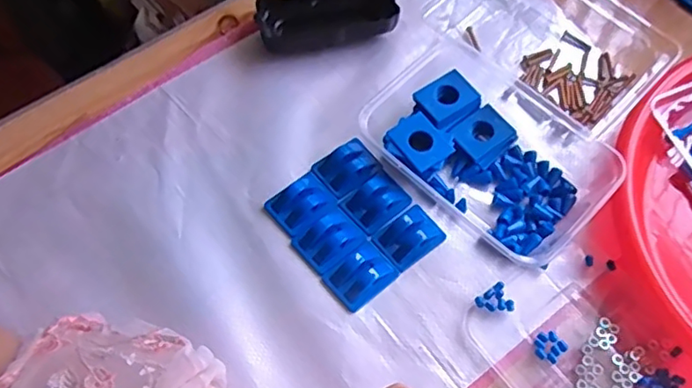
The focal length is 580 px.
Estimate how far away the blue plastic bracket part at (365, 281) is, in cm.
39.5
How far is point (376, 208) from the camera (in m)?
0.41
